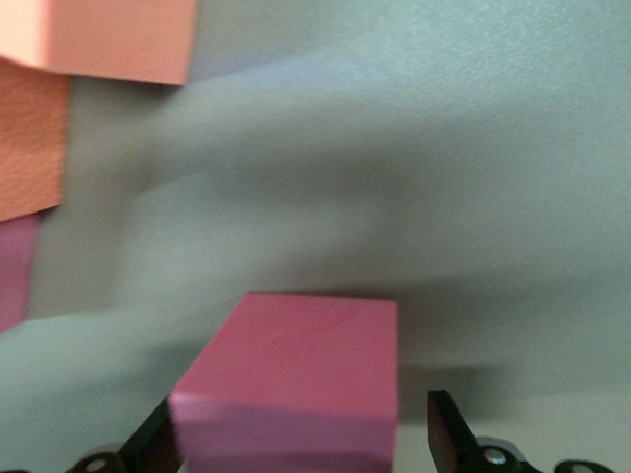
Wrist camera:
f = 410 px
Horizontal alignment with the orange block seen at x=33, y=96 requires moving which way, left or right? Left
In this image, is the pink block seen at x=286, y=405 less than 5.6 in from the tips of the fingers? Yes
